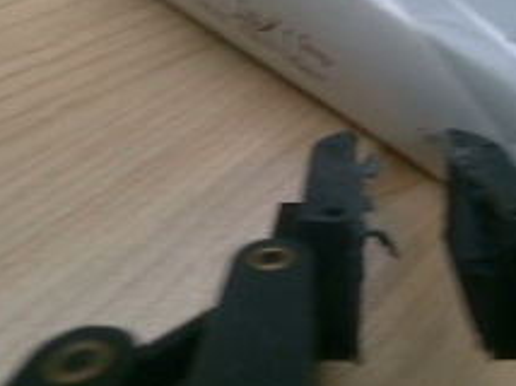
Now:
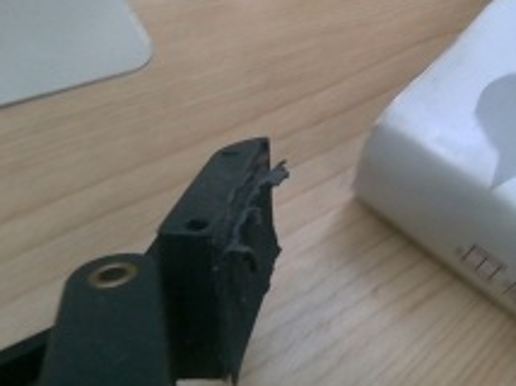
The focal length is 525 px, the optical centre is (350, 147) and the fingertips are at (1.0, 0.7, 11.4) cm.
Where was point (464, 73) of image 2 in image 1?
out of view
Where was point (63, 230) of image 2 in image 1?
out of view
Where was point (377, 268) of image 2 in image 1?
[122, 32]
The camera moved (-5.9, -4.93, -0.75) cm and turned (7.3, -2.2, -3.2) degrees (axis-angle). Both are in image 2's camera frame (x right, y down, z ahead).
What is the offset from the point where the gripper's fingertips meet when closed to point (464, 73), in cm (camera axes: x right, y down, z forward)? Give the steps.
Same point in image 1: out of view, so can't triangulate
Depth by eye: about 14.2 cm
Right of the camera = (x - centre x) * depth / focal length = (464 - 350) * 14.2 / 525 = 3.1 cm
Down from the camera = (y - centre y) * depth / focal length = (73 - 147) * 14.2 / 525 = -2.0 cm
From the fingertips = (right, down, depth) - fingertips = (3.1, -2.0, 14.2) - (1.0, 0.7, 11.4) = (2.1, -2.7, 2.8) cm
Between the fingers? no
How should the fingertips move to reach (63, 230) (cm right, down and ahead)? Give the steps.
Same point in image 1: out of view, so can't triangulate
Depth by eye: about 13.5 cm
Right of the camera = (x - centre x) * depth / focal length = (63 - 350) * 13.5 / 525 = -7.4 cm
Down from the camera = (y - centre y) * depth / focal length = (230 - 147) * 13.5 / 525 = 2.1 cm
From the fingertips = (right, down, depth) - fingertips = (-7.4, 2.1, 13.5) - (1.0, 0.7, 11.4) = (-8.4, 1.4, 2.1) cm
Between the fingers? no
